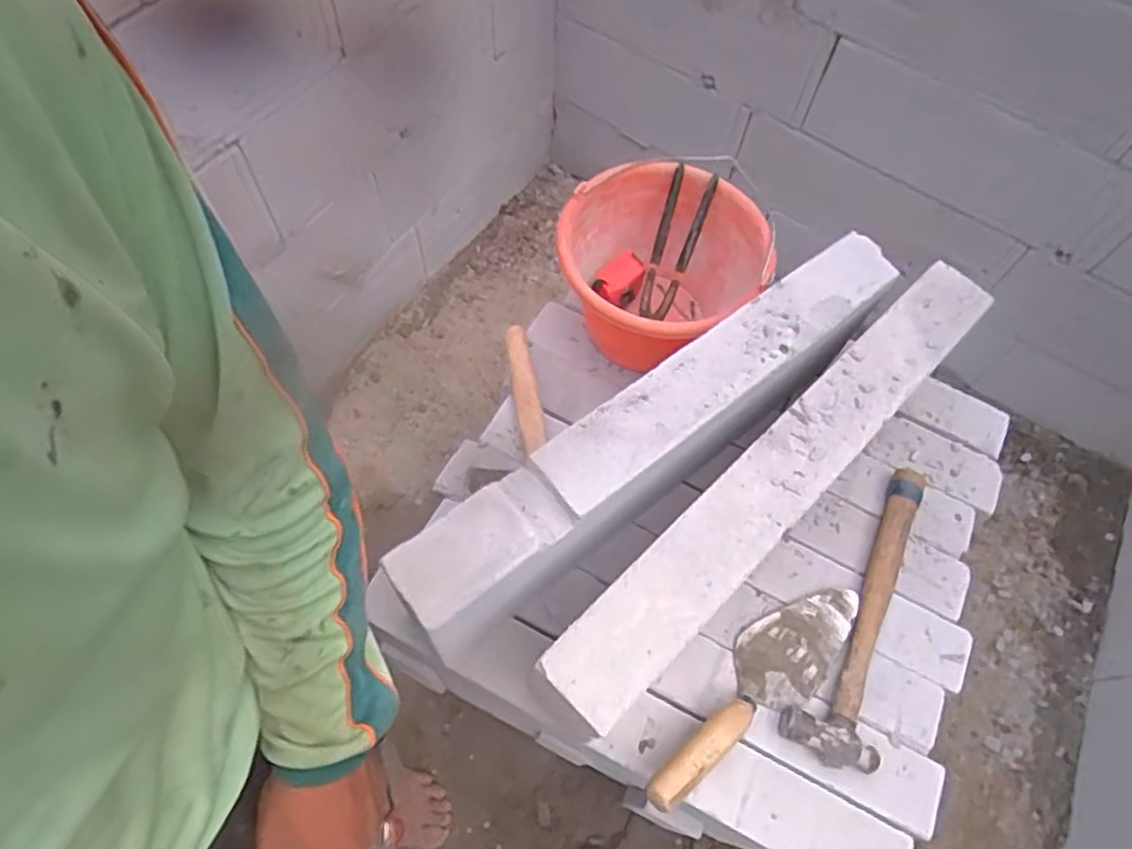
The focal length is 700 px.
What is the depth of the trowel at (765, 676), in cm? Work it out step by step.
Edge pixels: (651, 779), (856, 614)
Actual size across the view ≈ 26.4 cm
Apparent size = √((856 - 651)² + (779 - 614)²) = 263 px
Distance from the camera = focal length · actual size / apparent size = 700 · 26.4 / 263 = 70.3 cm
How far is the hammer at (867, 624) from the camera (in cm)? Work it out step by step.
Edge pixels: (897, 469), (846, 768)
Actual size across the view ≈ 33.1 cm
Apparent size = √((897 - 846)² + (768 - 469)²) = 303 px
Distance from the camera = focal length · actual size / apparent size = 700 · 33.1 / 303 = 76.5 cm
